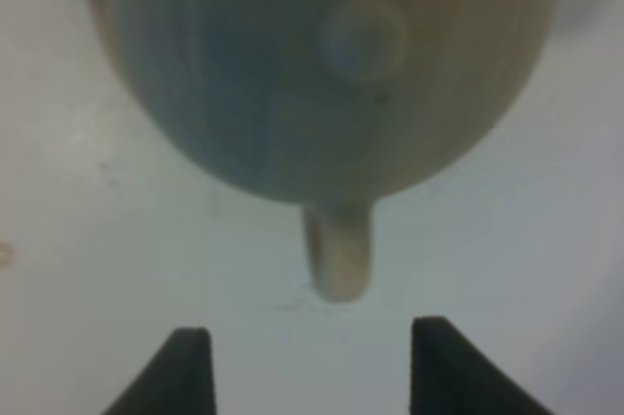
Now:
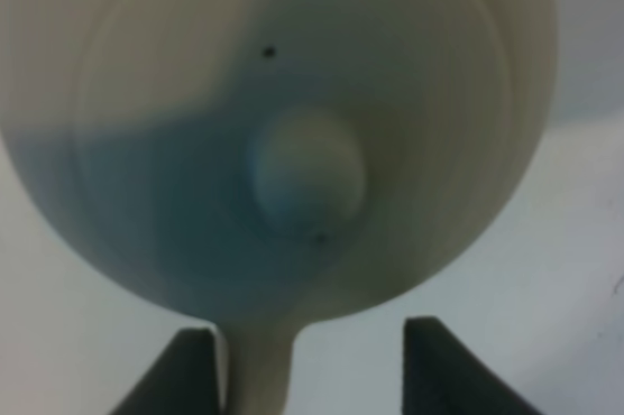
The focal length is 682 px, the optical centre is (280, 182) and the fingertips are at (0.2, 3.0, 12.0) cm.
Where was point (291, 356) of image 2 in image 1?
[370, 228]
